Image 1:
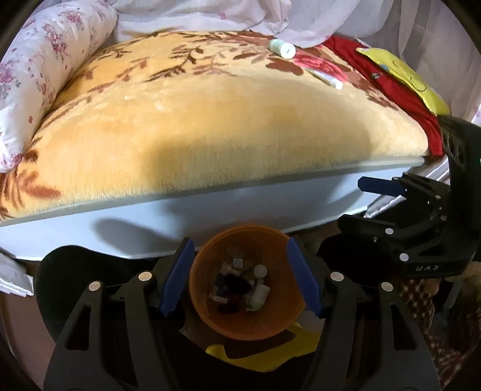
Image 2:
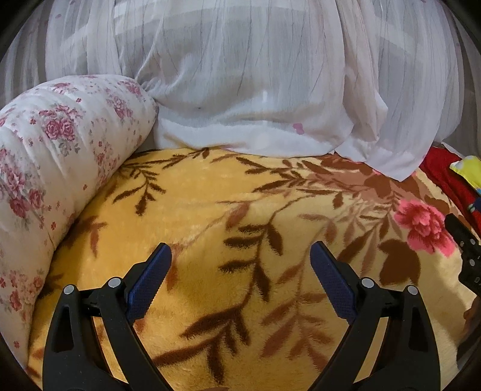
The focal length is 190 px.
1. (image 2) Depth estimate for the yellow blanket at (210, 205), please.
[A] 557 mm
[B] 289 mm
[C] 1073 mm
[B]
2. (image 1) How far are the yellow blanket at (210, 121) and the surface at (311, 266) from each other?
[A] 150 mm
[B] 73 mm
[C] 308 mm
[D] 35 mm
[A]
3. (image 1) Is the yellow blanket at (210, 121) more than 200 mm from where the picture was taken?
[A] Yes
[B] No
[B]
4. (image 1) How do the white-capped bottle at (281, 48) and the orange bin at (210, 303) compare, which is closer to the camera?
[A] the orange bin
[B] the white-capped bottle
[B]
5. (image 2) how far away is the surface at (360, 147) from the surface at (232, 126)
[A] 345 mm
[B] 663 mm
[A]
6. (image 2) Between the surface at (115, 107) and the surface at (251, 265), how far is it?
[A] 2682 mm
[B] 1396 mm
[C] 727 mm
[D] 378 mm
[D]
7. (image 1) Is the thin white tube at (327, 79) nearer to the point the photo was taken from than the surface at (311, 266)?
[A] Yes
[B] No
[B]
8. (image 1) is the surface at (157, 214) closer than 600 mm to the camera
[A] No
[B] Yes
[B]
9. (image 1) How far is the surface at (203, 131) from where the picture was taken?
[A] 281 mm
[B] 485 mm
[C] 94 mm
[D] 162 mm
[D]
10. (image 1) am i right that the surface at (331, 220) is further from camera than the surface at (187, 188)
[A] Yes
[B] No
[A]
